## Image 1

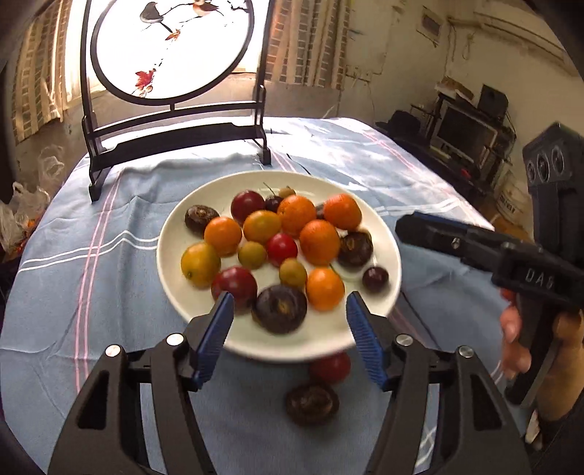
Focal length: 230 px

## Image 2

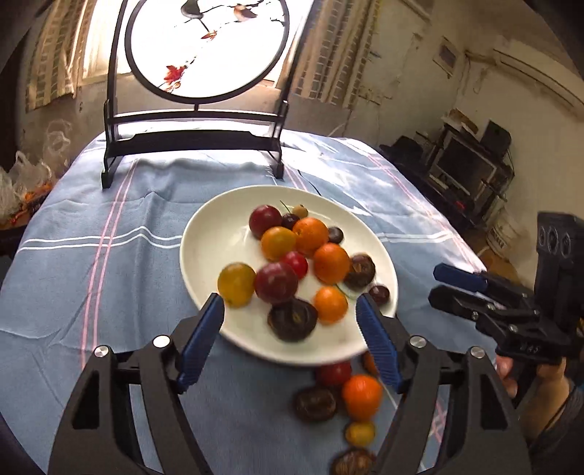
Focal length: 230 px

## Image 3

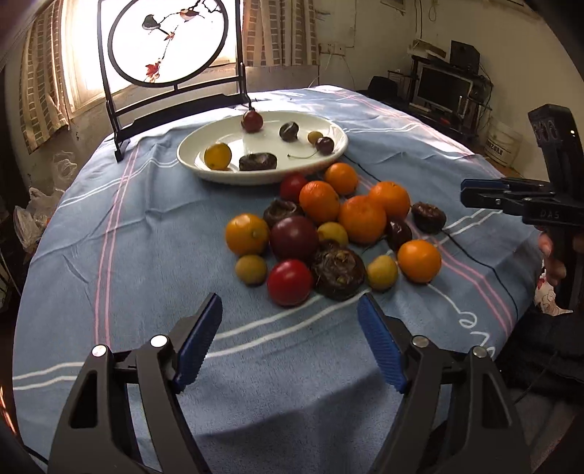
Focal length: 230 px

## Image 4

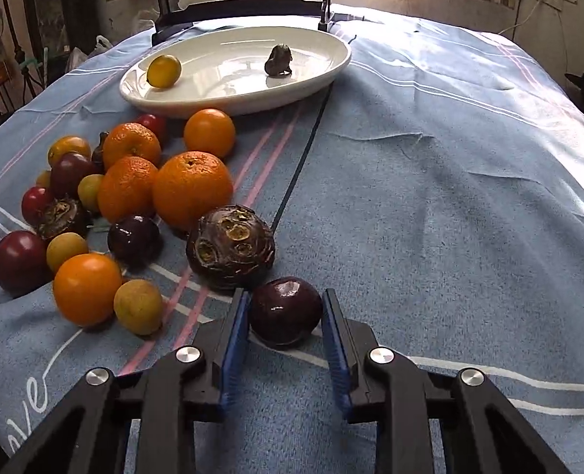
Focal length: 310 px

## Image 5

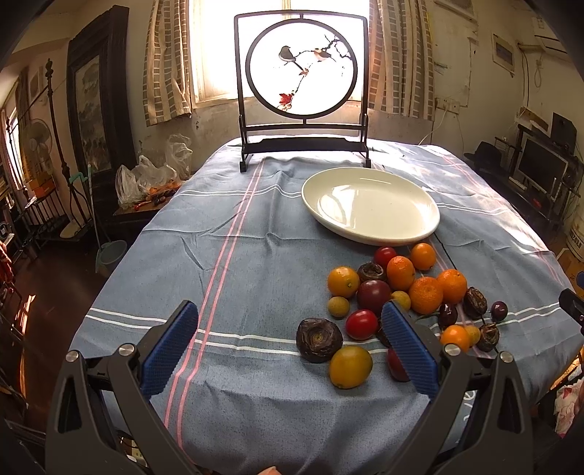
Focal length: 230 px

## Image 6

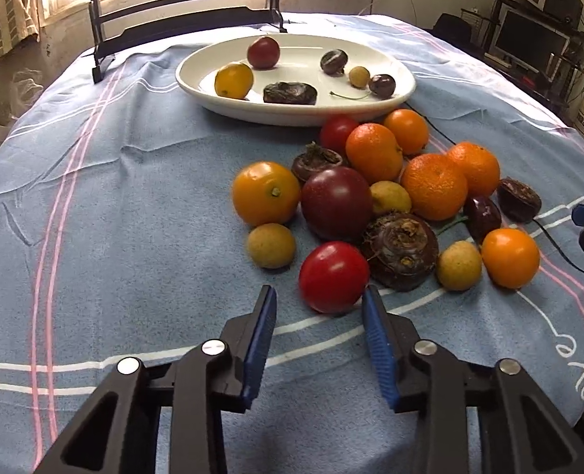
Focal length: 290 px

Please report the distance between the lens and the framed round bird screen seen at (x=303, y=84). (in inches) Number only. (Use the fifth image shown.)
19.6

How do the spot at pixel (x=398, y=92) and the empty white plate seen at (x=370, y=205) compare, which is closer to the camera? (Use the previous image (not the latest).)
empty white plate seen at (x=370, y=205)

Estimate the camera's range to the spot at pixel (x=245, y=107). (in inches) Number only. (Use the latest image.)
7.7

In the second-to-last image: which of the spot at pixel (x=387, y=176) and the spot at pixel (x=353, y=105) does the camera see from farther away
spot at pixel (x=353, y=105)

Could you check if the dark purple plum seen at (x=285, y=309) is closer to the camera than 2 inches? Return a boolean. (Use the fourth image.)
False

